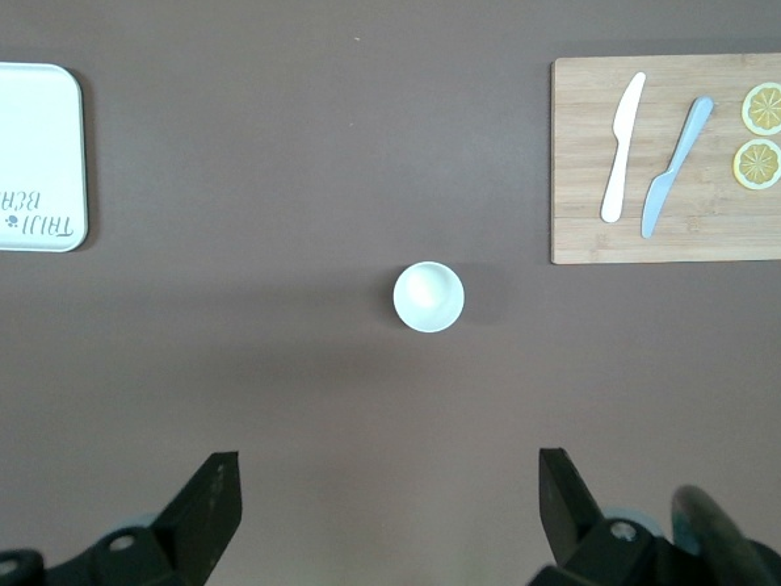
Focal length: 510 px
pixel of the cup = (x=428, y=297)
